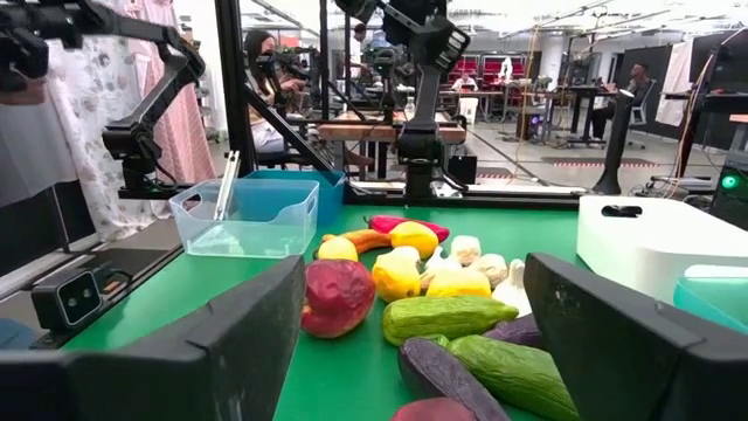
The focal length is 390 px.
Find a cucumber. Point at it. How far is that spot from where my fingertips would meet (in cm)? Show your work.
Where the fingertips would meet: pixel (415, 276), depth ≈ 10.9 cm
Cucumber: pixel (418, 316), depth ≈ 35.9 cm
Ahead = object depth - fingertip depth = 35.9 - 10.9 = 25.0 cm
Right of the fingertips ≈ 2.8 cm
Down from the fingertips ≈ 8.0 cm
Straight-line distance = √(ahead² + right² + down²) = √(25.0² + 2.8² + 8.0²) = 26.4 cm
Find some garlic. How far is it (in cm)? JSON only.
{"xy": [510, 294], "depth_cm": 40.1}
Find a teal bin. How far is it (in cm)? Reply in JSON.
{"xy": [331, 191], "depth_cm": 72.7}
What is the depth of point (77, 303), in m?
0.401
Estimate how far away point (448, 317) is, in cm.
35.7
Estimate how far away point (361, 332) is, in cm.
39.8
